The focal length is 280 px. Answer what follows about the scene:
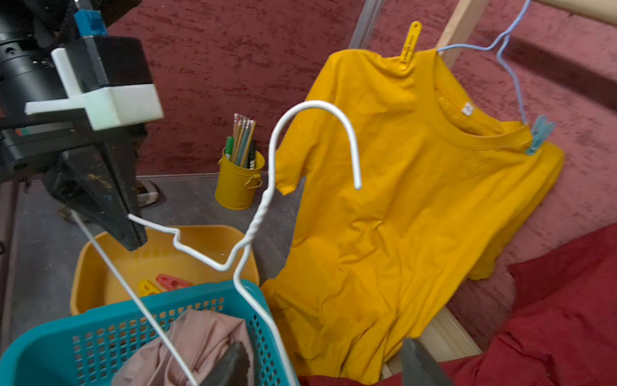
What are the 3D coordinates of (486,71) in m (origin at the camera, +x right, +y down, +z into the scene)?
(0.351, -0.222, 0.546)

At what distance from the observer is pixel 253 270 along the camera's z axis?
1.624ft

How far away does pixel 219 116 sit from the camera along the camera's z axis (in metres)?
0.738

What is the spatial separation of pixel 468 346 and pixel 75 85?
686mm

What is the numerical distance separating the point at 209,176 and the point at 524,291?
0.712 metres

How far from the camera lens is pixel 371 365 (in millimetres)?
436

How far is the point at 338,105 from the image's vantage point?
1.447ft

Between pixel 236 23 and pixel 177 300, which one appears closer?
pixel 177 300

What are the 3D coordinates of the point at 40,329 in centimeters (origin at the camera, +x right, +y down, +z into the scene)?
(-27.4, 13.1, 30.3)

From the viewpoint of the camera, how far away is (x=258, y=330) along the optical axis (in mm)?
398

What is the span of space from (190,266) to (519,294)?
59.3cm

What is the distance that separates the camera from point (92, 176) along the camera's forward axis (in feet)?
0.697

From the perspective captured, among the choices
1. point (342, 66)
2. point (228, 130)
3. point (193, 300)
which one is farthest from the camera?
point (228, 130)

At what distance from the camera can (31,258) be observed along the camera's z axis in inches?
17.99

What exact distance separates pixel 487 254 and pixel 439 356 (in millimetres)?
217

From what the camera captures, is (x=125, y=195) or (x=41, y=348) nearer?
(x=125, y=195)

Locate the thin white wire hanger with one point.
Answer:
[258,218]

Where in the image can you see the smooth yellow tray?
(93, 258)

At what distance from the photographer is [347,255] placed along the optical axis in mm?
569
